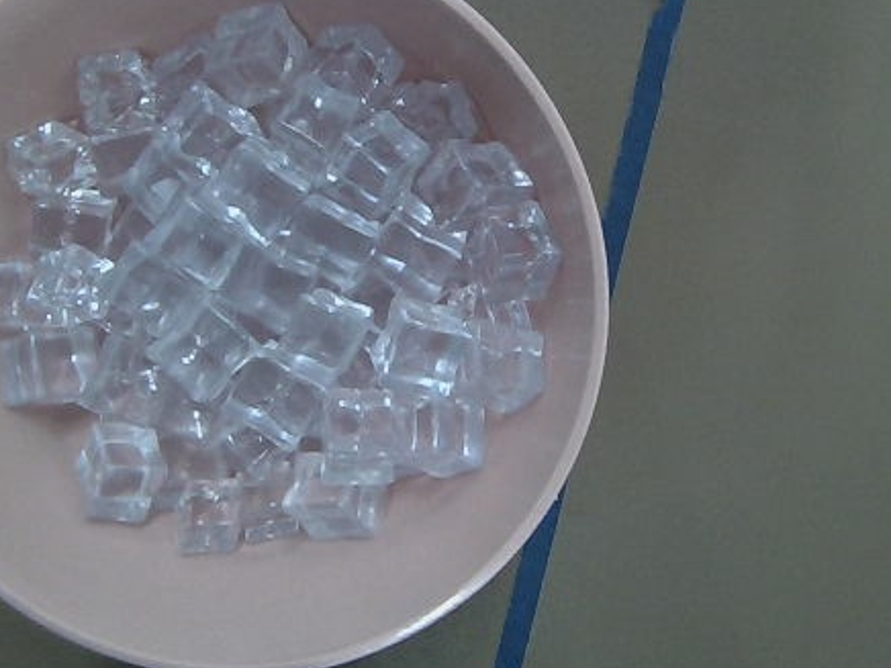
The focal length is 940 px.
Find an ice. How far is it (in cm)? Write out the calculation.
Position in the image: (119, 462)
Opposite edges: (120, 423), (120, 521)
Size in the image = 521 − 423 = 98 px
Physical size ≈ 3.1 cm
Depth = focal length × physical size ÷ size in the image = 940 × 3.1 ÷ 98 = 29.7 cm
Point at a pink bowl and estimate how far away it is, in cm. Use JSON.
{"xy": [297, 605], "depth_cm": 28.3}
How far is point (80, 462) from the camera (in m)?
0.302
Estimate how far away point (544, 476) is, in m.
0.251
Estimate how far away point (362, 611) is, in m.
0.272
